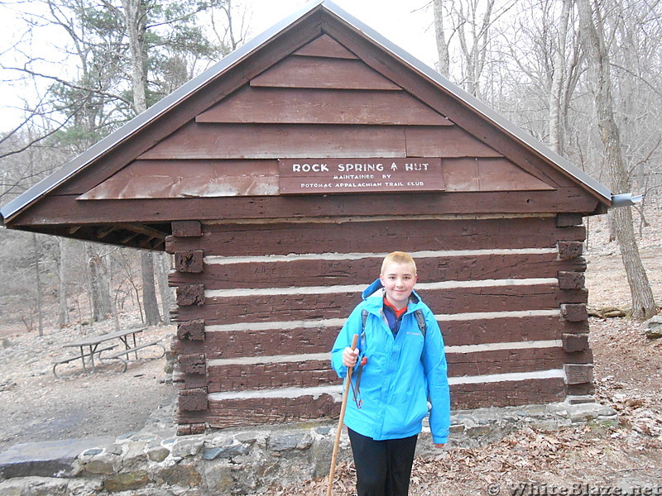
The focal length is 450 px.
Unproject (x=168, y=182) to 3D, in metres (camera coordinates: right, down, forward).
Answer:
(-1.56, -0.63, 4.30)

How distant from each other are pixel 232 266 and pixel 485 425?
3042 millimetres

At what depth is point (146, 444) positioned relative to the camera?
14.1ft

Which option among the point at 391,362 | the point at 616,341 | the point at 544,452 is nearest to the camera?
the point at 391,362

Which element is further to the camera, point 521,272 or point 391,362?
point 521,272

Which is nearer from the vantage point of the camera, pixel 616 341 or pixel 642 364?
pixel 642 364

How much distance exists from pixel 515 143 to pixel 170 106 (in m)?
3.44

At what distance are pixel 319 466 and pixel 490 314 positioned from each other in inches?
92.0

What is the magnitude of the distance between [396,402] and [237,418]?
227cm

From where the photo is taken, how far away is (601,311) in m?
10.2

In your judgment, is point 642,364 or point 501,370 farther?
point 642,364

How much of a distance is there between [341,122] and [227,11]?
1392 centimetres

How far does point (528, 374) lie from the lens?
4793 millimetres

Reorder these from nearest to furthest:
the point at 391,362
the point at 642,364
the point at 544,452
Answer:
the point at 391,362 → the point at 544,452 → the point at 642,364

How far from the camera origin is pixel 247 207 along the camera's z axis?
4.36m

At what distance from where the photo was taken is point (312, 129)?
4531mm

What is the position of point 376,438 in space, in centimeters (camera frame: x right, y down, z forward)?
(28, 117, 274)

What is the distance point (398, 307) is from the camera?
2.90 meters

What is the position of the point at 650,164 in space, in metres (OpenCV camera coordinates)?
(16.75, -4.37, 23.55)

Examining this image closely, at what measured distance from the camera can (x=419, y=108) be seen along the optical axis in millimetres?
4652

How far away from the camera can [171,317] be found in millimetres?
4258

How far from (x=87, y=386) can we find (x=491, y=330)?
7899 millimetres

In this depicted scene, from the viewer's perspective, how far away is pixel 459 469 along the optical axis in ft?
14.3
